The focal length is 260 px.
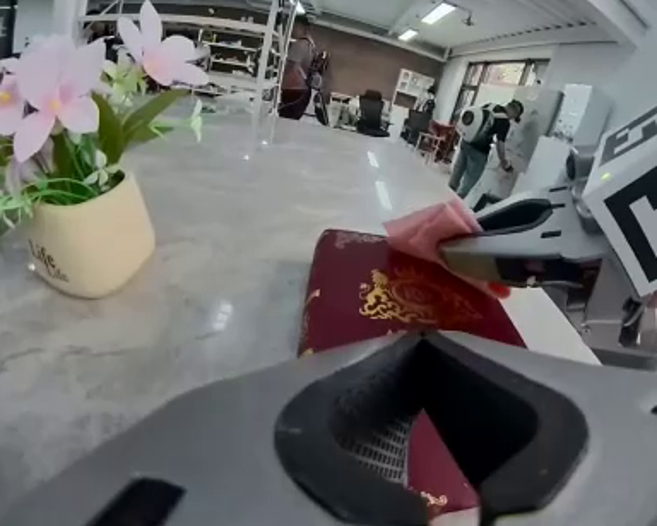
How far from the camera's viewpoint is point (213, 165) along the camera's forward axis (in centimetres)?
43.7

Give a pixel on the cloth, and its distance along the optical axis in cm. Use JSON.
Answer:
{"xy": [426, 228], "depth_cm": 19.3}

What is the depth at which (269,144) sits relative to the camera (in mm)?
580

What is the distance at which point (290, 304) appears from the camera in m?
0.239

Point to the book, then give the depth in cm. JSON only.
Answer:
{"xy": [397, 298], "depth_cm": 19.3}

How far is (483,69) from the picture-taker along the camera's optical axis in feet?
11.010

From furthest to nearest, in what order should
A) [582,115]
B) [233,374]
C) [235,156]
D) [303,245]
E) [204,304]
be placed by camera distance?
[582,115], [235,156], [303,245], [204,304], [233,374]

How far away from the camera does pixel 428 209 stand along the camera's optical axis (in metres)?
0.188

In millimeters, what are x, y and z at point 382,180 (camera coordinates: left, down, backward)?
(-108, -172, -519)

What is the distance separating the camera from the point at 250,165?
46.6cm

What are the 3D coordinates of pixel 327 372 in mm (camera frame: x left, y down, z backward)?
(1, 34, -82)

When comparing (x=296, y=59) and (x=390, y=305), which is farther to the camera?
(x=296, y=59)

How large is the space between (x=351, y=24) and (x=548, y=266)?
6.314 metres

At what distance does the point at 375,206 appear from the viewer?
0.415 meters

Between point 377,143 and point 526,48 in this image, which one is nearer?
point 377,143

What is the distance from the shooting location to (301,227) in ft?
1.099

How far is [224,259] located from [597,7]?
10.261 feet

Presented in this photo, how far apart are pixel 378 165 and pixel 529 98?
3.114 metres

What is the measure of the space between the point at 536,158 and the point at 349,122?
10.674ft
